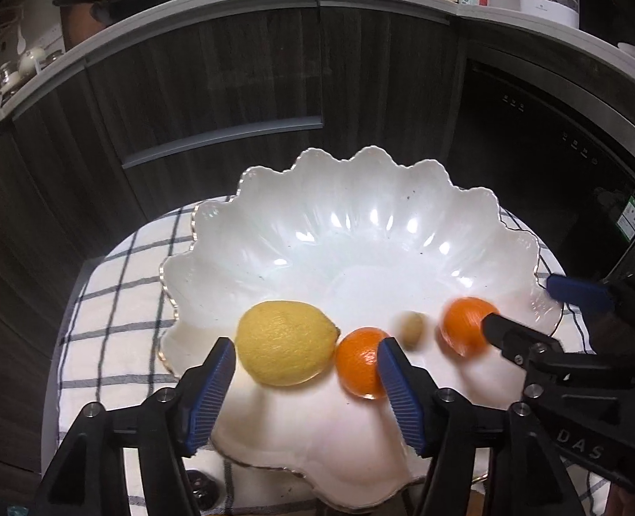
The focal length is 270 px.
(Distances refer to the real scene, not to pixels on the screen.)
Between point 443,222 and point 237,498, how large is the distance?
0.290m

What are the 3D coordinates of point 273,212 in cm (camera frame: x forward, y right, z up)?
(25.0, -4.1, 4.3)

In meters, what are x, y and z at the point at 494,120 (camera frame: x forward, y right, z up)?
(0.510, 0.445, 0.348)

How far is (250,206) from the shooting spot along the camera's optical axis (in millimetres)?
238

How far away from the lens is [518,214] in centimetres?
52.1

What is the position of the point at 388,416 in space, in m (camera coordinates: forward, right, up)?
(0.155, 0.049, -0.105)

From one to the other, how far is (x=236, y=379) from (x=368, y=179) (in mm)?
220

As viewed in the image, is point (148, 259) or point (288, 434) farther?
point (148, 259)

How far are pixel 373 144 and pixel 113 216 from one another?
0.871 m

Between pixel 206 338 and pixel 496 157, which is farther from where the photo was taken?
pixel 496 157

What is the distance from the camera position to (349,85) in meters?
0.600

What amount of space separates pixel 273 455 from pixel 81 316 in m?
0.263

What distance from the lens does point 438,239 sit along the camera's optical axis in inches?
9.77

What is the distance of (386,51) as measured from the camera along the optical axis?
53.2 centimetres

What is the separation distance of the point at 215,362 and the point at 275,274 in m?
0.149

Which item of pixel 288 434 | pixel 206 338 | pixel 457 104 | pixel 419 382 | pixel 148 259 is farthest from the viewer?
pixel 457 104

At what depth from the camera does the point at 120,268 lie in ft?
0.842

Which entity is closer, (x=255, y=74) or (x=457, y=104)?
(x=255, y=74)

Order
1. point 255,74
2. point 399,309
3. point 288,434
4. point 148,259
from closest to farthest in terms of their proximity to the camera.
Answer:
point 288,434 → point 399,309 → point 148,259 → point 255,74

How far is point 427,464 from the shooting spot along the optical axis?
103 millimetres

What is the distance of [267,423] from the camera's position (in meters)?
0.137

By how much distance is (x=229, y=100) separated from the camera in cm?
57.7
